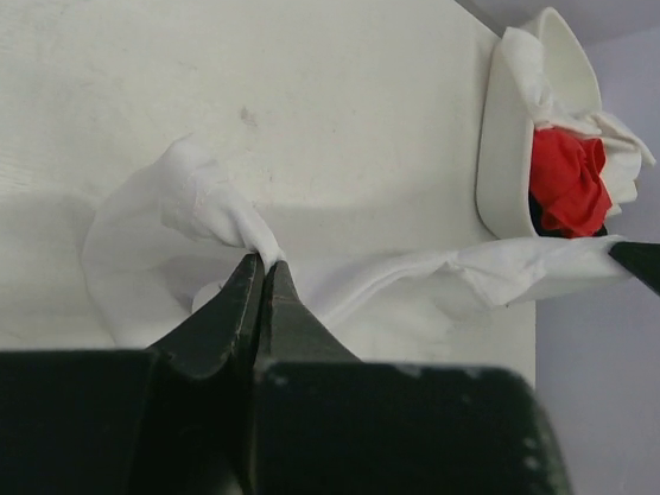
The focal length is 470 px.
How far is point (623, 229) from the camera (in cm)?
74.6
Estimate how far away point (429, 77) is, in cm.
58.6
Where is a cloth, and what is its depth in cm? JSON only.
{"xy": [570, 191], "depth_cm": 58.2}
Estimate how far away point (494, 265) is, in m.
0.36
